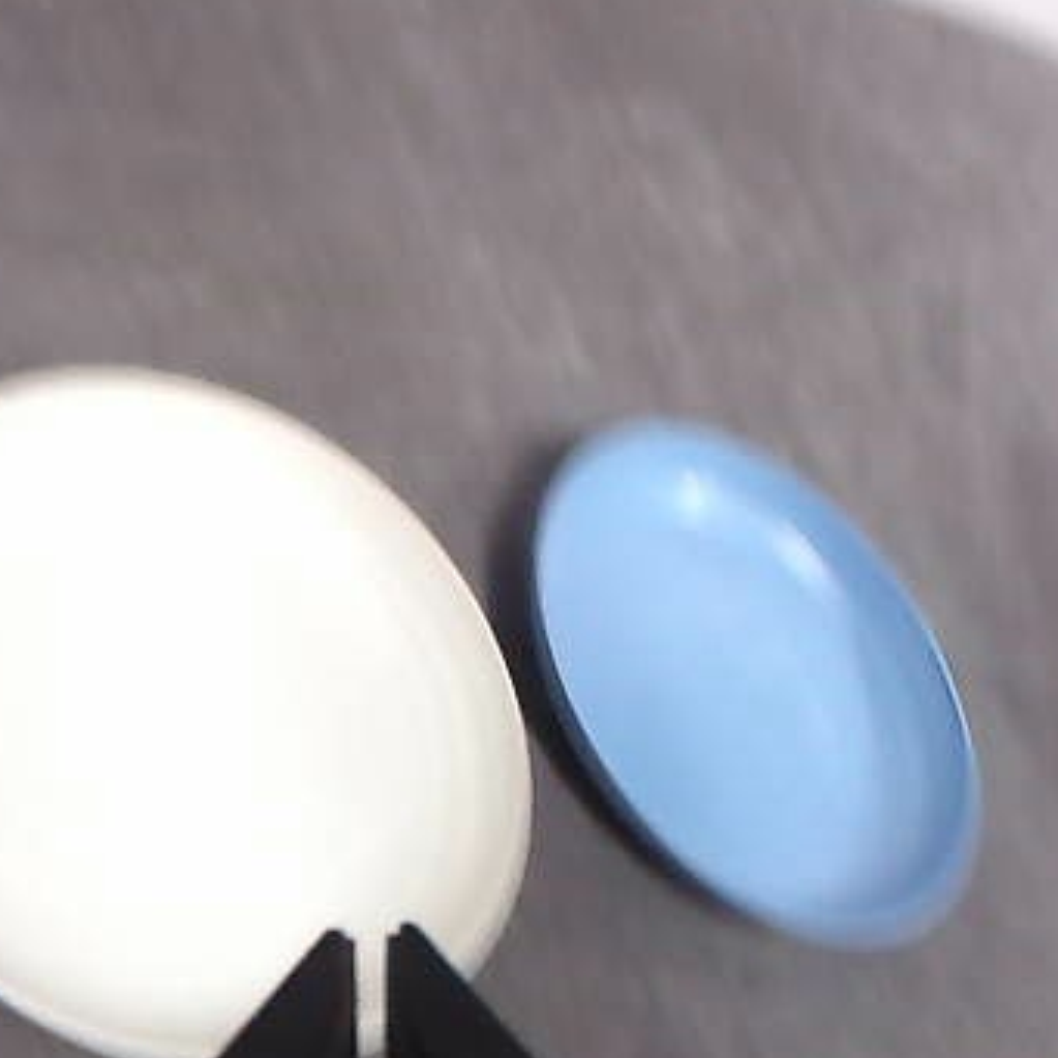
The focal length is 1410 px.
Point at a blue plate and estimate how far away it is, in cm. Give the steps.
Location: (746, 668)
Endpoints: (570, 457), (939, 917)
Size in pixels = √((939 - 570)² + (917 - 457)²) = 590 px
Actual size ≈ 20.2 cm
Distance = focal length × actual size / size in pixels = 1410 × 20.2 / 590 = 48.3 cm
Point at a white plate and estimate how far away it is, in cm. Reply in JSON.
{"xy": [159, 705], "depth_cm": 38.6}
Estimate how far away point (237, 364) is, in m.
0.471
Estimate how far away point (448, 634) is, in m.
0.444
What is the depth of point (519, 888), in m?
0.425
